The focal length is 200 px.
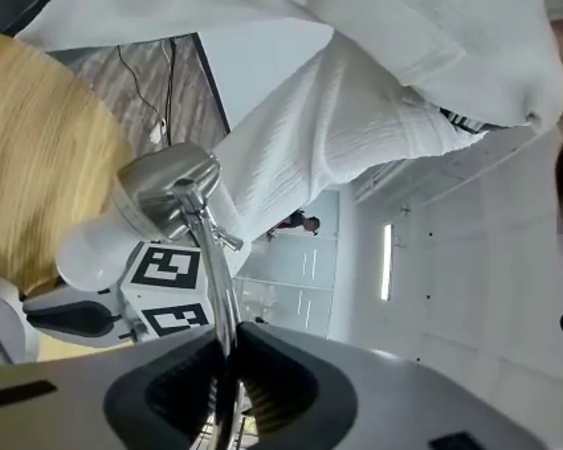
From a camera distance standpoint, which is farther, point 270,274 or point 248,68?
point 270,274

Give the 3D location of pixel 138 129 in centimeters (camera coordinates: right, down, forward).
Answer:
(-100.8, -72.4, 113.4)

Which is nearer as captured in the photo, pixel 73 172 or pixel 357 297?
pixel 73 172

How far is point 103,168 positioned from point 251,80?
2.782 meters

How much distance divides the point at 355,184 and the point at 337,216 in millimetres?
986

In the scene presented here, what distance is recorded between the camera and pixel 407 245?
12.741ft

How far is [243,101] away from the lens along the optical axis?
2.678 m

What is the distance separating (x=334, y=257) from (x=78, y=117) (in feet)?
15.390

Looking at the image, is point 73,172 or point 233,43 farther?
point 233,43

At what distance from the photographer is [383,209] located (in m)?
4.547

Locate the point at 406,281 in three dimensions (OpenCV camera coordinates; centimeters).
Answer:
(249.6, 107.9, 376.1)

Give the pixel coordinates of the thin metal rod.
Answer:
(216, 278)

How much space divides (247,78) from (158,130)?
1578 millimetres

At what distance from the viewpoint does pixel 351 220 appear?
474.8 cm

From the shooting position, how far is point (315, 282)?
4.385 meters

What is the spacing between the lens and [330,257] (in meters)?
4.527

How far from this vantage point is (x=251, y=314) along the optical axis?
13.445 ft

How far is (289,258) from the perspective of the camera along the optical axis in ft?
14.659
